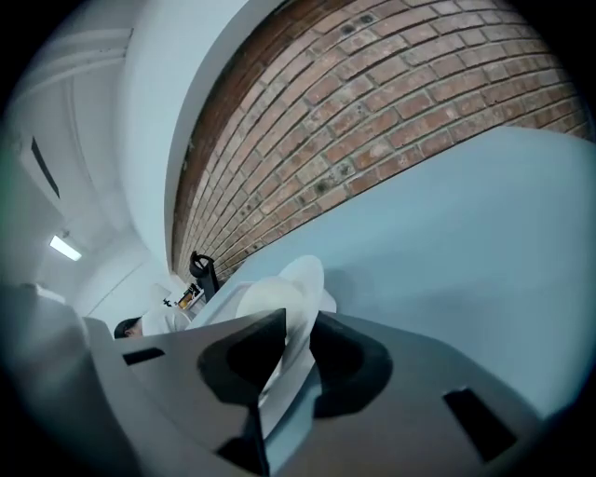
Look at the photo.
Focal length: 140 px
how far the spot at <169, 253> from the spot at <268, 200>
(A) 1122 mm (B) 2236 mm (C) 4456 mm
B
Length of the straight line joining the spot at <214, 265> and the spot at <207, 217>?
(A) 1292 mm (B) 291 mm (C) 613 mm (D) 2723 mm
C
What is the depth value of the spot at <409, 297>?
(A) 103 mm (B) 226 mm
A
